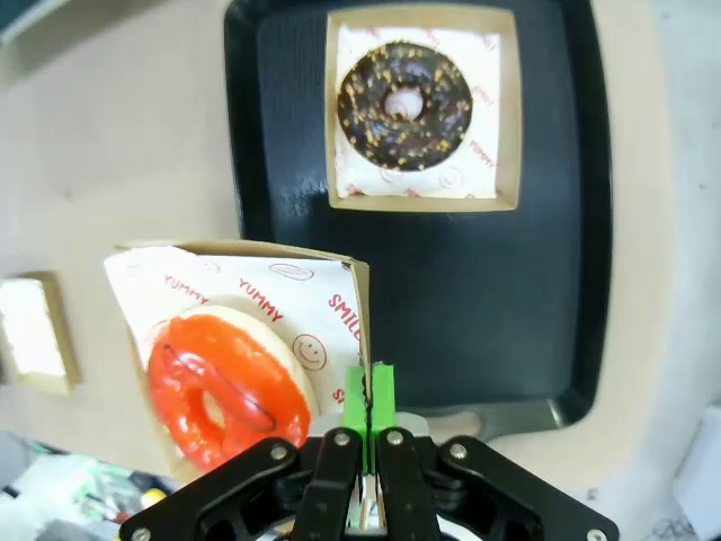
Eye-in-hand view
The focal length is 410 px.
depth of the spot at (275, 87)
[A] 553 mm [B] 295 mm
[B]
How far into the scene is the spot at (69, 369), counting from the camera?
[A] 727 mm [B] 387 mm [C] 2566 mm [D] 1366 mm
[B]
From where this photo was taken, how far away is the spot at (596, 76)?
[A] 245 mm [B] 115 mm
[A]
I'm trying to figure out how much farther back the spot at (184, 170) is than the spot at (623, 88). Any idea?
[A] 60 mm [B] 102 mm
[A]
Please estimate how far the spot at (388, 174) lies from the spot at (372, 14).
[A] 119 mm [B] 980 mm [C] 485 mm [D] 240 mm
[A]
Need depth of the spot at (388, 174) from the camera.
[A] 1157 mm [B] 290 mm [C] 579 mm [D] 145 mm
[B]
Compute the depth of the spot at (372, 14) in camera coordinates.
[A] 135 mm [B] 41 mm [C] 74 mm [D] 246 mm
[D]
